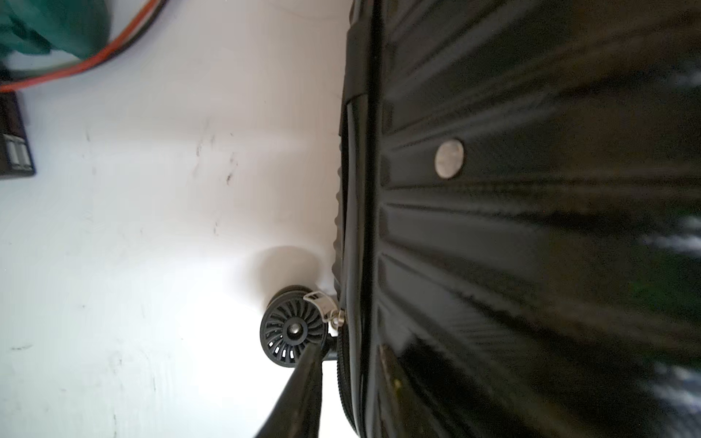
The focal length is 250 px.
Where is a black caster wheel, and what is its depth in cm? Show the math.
Position in the image: (293, 327)
Edge pixels: (262, 348), (315, 306)
Apparent span = √((315 - 262)² + (348 - 306)²) = 68 px
True span ≈ 5.1 cm
Distance = focal length · true span / apparent span = 250 · 5.1 / 68 = 18.8 cm
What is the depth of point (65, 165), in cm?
17.3
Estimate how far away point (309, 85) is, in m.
0.216
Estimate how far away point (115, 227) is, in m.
0.185
